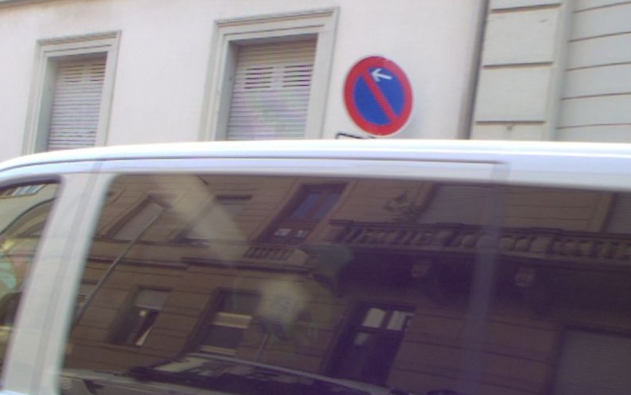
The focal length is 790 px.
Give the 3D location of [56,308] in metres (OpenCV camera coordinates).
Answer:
(-0.66, 0.28, 2.05)

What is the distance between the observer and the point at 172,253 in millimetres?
1852

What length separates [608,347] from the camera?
4.20ft

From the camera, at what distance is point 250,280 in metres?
1.66

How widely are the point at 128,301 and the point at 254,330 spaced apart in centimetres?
47

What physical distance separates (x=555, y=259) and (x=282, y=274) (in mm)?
601

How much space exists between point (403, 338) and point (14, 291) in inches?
47.6

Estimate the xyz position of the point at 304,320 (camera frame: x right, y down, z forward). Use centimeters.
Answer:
(-2, 24, 159)

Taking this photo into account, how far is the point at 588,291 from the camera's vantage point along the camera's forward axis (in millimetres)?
1453

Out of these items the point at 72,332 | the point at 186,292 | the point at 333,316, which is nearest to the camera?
the point at 333,316

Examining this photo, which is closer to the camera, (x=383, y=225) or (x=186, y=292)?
(x=383, y=225)

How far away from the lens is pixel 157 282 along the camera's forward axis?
1.79 meters

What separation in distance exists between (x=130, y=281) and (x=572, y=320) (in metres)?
1.11

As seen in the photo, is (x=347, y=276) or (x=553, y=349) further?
(x=347, y=276)

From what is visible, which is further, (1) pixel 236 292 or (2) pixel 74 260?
(2) pixel 74 260

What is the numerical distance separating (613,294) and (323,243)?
579mm

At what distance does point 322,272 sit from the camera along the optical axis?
5.31ft

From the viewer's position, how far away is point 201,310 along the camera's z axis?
5.68ft

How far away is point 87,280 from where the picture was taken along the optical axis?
6.83 ft

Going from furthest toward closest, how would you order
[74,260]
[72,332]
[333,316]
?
[74,260]
[72,332]
[333,316]

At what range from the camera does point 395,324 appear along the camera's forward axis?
146 centimetres

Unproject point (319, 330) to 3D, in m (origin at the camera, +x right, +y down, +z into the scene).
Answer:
(0.01, 0.25, 1.51)

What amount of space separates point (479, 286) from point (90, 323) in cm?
111
